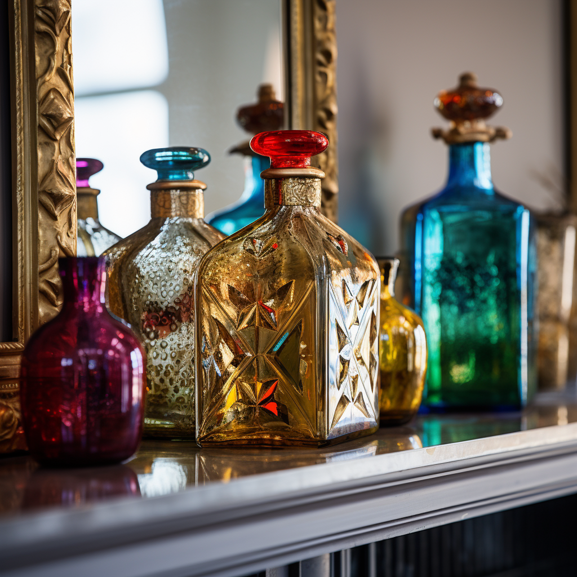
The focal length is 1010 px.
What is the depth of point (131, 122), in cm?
71.2
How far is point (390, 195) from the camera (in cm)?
93.4
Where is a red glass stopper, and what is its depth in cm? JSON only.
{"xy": [289, 147], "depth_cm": 64.0}
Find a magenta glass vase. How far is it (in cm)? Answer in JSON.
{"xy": [82, 378], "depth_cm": 56.4}
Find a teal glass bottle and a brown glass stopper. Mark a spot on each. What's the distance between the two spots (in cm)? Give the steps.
Teal glass bottle: at (473, 269), depth ≈ 82.1 cm
Brown glass stopper: at (469, 112), depth ≈ 86.5 cm
Gap in the image plane ≈ 13.5 cm
Depth gap = 86.5 − 82.1 = 4.4 cm
Total distance = √(gap in the image plane² + depth gap²) = √(13.5² + 4.4²) = 14.2 cm
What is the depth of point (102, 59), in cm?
70.0
